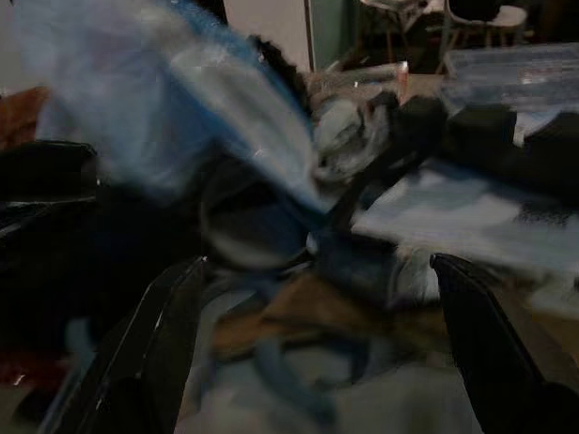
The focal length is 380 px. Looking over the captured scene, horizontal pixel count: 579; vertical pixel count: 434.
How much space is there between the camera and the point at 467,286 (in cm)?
8.8

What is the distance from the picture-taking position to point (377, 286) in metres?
0.180

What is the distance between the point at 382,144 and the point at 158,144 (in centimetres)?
14.0

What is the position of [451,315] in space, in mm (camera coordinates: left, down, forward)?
(-41, 25, 97)

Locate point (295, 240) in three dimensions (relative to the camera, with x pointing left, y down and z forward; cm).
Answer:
(-0.3, 1.4, 23.9)

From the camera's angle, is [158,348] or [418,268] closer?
[158,348]

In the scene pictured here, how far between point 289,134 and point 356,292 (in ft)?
0.292

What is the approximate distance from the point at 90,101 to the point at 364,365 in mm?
200

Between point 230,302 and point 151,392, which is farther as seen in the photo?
point 230,302

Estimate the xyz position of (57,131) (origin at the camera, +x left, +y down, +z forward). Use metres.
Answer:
(0.143, -0.052, 0.235)

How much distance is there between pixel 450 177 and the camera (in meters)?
0.200

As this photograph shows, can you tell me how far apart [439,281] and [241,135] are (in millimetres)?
117

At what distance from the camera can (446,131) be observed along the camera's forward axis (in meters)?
0.213

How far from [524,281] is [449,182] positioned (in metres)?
0.062

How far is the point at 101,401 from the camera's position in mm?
63

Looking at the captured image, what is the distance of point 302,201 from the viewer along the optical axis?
20.2 centimetres

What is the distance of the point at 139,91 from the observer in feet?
0.684

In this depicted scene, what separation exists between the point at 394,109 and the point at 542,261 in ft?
0.506

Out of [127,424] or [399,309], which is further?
[399,309]

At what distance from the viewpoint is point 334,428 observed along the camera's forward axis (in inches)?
6.10

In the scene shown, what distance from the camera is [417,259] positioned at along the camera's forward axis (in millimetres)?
169
